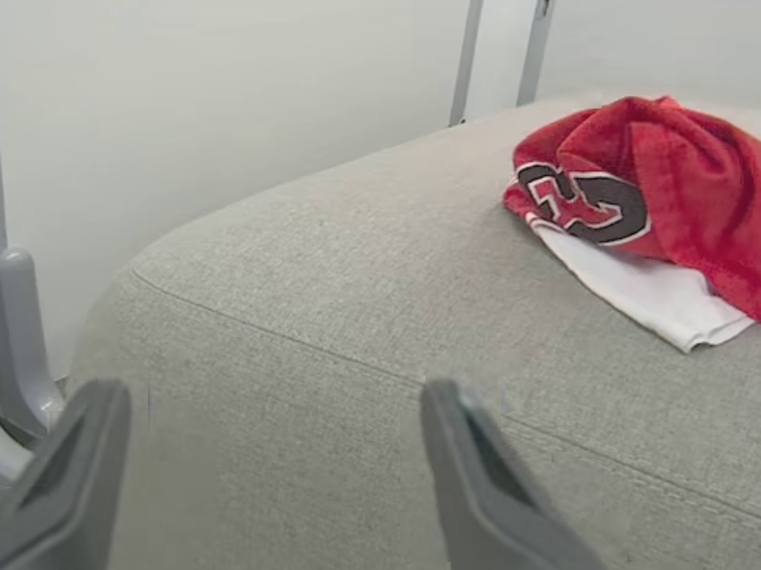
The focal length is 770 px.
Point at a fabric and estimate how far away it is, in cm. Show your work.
Position in the image: (646, 178)
Edges: (659, 259), (718, 119)
Span in pixels = sqrt((718 - 659)^2 + (259 - 119)^2) = 152 px
True span: about 7.4 cm
Distance from the camera = focal length * true span / span in pixels = 770 * 7.4 / 152 = 37.5 cm
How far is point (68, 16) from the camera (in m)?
0.676
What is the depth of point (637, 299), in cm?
37.8
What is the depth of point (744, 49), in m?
1.176
